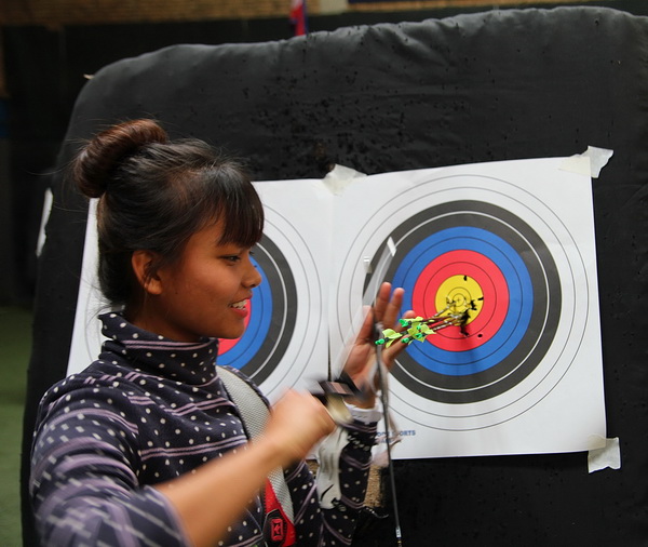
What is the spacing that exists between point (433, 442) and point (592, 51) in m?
0.67

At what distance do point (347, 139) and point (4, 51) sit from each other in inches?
112

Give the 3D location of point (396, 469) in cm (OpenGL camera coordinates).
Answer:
(12, -32, -117)

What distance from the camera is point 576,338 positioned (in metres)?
1.13

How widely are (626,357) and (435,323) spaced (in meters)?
0.29

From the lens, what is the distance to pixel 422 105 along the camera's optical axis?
125 centimetres

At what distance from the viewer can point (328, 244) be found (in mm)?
1288

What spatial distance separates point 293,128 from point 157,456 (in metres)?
0.72

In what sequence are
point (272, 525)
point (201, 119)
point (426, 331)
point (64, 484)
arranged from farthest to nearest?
point (201, 119), point (426, 331), point (272, 525), point (64, 484)

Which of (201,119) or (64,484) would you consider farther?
(201,119)

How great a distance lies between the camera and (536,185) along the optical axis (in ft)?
3.89

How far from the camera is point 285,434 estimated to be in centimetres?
70

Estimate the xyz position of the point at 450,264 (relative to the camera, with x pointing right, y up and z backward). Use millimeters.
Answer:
(212, 15, -1215)

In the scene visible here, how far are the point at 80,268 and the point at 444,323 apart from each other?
0.69 metres

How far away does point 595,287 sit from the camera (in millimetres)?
1125

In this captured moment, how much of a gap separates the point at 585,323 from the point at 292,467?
50 cm

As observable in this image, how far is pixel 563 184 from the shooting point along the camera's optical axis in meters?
1.16

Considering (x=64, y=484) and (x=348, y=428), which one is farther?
(x=348, y=428)

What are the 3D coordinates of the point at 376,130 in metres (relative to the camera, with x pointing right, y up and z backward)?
(0.09, 0.25, -1.27)

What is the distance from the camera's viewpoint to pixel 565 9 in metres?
1.19

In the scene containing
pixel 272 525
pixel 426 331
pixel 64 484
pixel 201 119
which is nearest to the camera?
pixel 64 484

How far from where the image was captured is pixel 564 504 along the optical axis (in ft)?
3.55

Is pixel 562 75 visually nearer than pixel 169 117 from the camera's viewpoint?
Yes
